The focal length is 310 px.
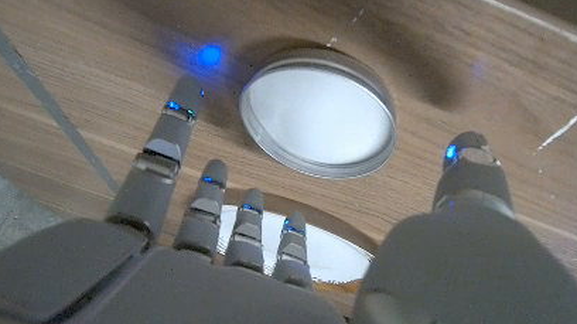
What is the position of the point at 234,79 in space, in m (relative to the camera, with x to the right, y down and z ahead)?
(-0.029, -0.041, 0.179)

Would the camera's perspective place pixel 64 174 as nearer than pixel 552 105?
No

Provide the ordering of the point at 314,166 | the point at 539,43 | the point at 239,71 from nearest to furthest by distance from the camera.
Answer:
the point at 539,43 < the point at 239,71 < the point at 314,166

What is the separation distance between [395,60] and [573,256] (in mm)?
217

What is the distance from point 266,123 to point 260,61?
0.122 feet

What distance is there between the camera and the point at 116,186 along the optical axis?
1.297 feet

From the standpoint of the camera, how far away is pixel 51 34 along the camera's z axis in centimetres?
19.6

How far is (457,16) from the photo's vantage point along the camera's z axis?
0.381 feet

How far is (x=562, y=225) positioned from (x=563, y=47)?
0.454 ft

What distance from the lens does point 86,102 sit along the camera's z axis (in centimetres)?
24.8

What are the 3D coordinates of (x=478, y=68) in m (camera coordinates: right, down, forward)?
(0.079, -0.035, 0.129)

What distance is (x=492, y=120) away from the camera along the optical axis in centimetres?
14.7

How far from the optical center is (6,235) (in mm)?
558

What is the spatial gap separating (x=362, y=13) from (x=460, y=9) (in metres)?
0.04

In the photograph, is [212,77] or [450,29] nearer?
[450,29]

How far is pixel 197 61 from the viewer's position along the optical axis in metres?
0.18

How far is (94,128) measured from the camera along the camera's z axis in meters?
0.28

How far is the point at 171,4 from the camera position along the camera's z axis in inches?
5.99

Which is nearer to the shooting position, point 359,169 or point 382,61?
point 382,61

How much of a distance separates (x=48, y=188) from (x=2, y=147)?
120 millimetres

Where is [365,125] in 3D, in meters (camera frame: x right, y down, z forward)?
(0.041, -0.017, 0.164)

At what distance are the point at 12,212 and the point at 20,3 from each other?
0.52 m

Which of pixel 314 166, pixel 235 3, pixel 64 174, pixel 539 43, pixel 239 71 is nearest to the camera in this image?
pixel 539 43
